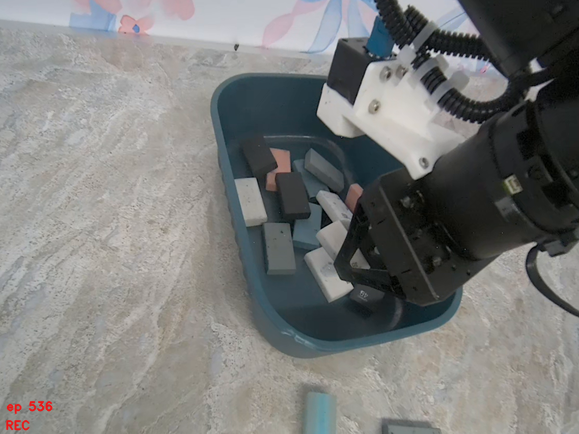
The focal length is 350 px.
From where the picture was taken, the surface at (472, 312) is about 33.2 cm away.
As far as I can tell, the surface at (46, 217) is 27.5 cm from the camera.
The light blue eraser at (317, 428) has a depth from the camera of 22.8 cm.
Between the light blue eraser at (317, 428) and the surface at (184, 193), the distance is 21.4 cm.
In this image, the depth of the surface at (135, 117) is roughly 35.5 cm.
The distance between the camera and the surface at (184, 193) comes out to 31.9 cm.
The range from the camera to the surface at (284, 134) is 38.3 cm.
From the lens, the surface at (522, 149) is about 14.9 cm away.
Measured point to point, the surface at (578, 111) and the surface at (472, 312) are 24.5 cm apart.
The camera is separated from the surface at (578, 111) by 13.2 cm.
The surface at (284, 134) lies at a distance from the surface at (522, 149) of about 26.1 cm.
